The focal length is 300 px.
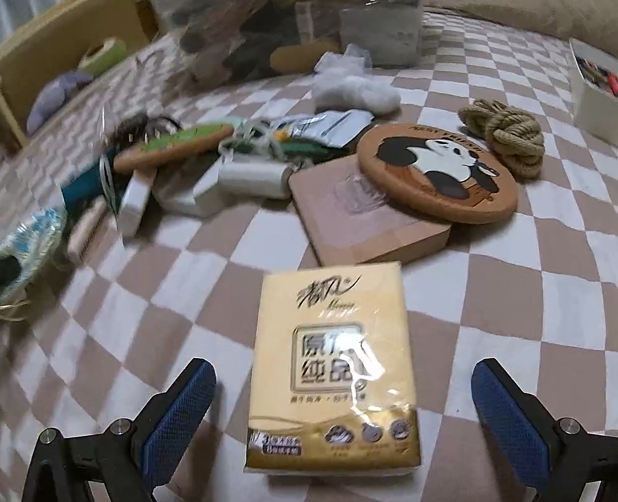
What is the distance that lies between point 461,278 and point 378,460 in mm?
88

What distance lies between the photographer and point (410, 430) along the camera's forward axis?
71 mm

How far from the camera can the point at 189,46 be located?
1.097 feet

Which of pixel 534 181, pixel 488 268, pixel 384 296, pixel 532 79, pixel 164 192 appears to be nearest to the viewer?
pixel 384 296

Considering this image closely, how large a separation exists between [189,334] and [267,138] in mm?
132

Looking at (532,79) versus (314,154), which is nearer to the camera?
(314,154)

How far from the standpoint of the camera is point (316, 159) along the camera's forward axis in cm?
17.7

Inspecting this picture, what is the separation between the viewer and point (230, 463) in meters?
0.094

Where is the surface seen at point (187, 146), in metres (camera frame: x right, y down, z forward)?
(-0.079, -0.067, 0.175)

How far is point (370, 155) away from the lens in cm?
14.9

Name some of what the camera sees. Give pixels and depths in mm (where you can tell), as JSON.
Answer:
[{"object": "panda coaster", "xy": [438, 177], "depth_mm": 138}, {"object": "clear plastic container", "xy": [294, 10]}, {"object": "green coaster", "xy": [176, 148], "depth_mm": 172}, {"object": "yellow tissue pack", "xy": [338, 369], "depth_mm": 87}]

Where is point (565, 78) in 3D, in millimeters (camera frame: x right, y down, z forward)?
(347, -260, 259)

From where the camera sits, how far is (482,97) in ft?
0.751

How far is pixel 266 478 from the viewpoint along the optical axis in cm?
8.9

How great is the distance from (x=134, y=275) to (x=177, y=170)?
0.252ft

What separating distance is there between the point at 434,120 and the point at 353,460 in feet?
0.761

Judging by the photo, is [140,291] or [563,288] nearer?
[563,288]

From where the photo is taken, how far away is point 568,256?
0.116 metres
